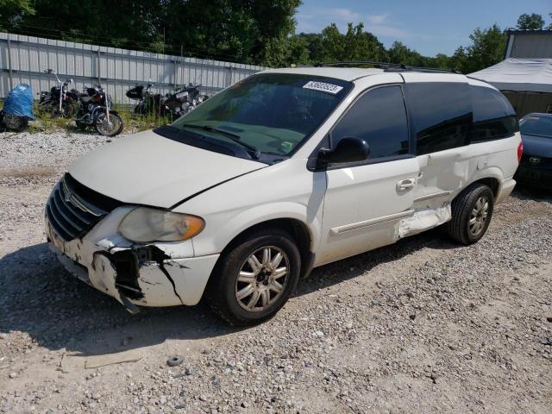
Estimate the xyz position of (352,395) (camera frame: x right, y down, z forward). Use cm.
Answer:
(46, 115, 289)

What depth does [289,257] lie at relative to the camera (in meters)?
3.48

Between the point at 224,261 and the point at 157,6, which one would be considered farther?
the point at 157,6

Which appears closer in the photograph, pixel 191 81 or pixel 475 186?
pixel 475 186

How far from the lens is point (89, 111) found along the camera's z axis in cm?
1104

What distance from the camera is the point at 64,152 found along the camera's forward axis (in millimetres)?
8867

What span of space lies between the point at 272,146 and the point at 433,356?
6.24 ft

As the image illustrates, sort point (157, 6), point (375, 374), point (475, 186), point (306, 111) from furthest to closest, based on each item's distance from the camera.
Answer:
point (157, 6)
point (475, 186)
point (306, 111)
point (375, 374)

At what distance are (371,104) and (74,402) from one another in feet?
9.97

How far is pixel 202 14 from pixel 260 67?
5456mm

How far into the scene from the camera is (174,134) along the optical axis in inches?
158

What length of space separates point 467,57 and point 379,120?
44.0m

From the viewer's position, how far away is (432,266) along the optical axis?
4891 millimetres

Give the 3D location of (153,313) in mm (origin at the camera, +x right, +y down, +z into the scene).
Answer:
(-913, 797, 3555)

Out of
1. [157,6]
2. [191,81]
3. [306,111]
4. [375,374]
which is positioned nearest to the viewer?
[375,374]

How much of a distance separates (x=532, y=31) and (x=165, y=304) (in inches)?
989

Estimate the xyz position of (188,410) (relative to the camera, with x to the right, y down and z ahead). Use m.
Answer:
(-0.49, 1.13, 2.65)

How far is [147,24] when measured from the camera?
24594 millimetres

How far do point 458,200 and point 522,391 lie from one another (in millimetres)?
2475

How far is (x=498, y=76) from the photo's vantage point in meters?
17.9

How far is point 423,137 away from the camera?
4.37 meters

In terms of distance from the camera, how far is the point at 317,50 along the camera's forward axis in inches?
2338

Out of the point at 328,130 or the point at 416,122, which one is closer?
the point at 328,130
